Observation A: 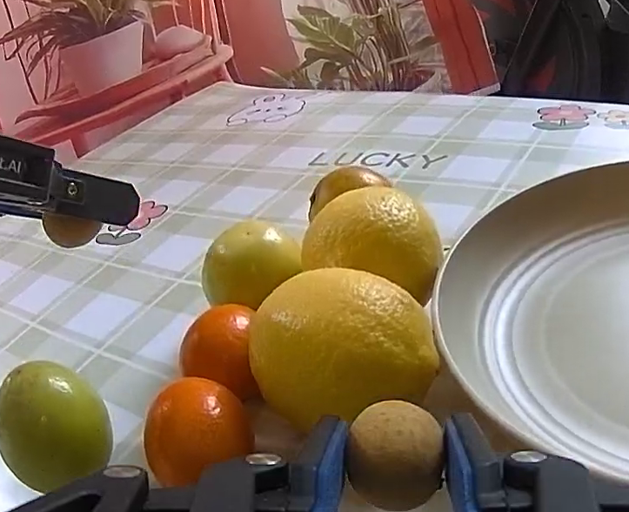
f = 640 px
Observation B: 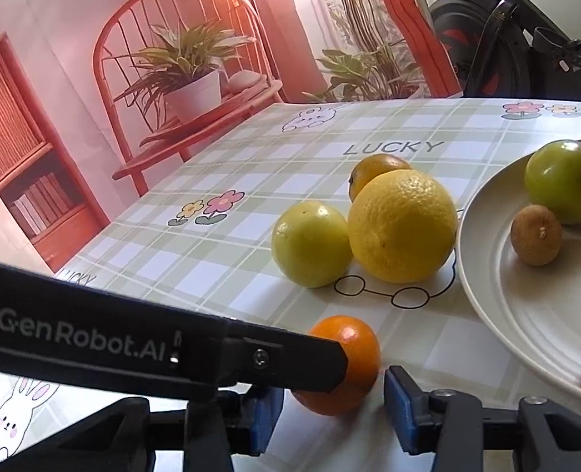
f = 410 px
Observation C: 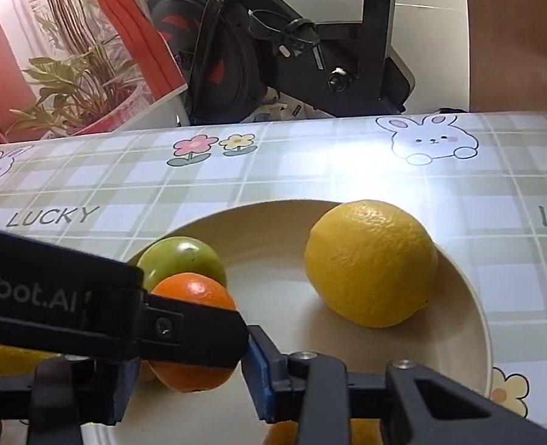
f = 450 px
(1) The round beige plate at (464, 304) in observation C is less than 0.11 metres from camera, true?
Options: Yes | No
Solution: No
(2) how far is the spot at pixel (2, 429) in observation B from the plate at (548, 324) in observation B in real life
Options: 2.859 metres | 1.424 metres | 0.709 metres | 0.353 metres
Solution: 0.353 metres
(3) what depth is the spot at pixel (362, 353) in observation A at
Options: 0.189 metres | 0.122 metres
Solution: 0.189 metres
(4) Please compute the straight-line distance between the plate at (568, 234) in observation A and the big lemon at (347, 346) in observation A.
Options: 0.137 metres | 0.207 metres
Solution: 0.137 metres
